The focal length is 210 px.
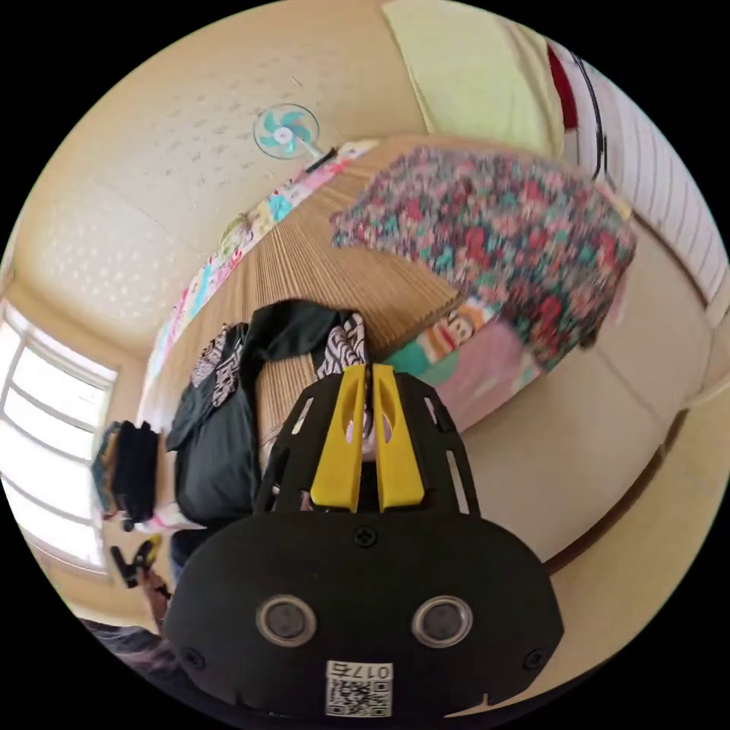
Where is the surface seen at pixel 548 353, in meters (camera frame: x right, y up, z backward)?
(0.245, 0.024, -0.224)

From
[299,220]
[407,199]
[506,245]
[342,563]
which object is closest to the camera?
[342,563]

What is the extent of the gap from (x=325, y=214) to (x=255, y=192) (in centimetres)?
128.9

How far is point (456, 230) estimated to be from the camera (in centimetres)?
27.3

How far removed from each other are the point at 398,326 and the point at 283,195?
1.421 m

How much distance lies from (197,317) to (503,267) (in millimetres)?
1363

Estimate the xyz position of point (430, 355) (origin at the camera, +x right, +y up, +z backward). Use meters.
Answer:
(0.089, 0.022, -0.285)

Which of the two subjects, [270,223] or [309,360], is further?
[270,223]

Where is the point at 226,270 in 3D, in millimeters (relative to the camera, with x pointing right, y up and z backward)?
(-801, 580, -1003)

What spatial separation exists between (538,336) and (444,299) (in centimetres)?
14.2

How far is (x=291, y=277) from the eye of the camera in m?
0.546

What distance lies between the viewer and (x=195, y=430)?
502 millimetres

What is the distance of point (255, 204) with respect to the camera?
1.268m

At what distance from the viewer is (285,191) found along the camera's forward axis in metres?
1.078

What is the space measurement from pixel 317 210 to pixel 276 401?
0.697 m

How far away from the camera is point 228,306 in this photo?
2.430 ft

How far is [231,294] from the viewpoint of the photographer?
77.1cm

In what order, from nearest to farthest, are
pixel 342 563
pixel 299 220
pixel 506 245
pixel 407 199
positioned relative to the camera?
1. pixel 342 563
2. pixel 506 245
3. pixel 407 199
4. pixel 299 220

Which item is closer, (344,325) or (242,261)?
(344,325)

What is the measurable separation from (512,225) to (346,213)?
41.3 cm

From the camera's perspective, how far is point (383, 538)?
44mm

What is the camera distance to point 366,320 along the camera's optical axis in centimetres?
35.4
